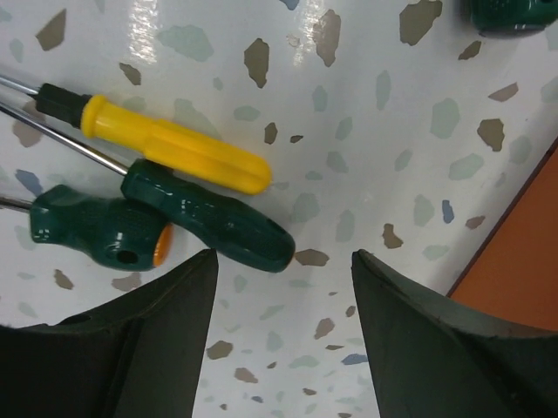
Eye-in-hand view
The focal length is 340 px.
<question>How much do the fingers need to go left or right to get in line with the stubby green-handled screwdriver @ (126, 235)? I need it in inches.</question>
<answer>2.7 in left, more or less.</answer>
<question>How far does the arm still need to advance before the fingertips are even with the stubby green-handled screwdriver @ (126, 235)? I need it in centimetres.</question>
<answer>I'd say 0.6 cm.</answer>
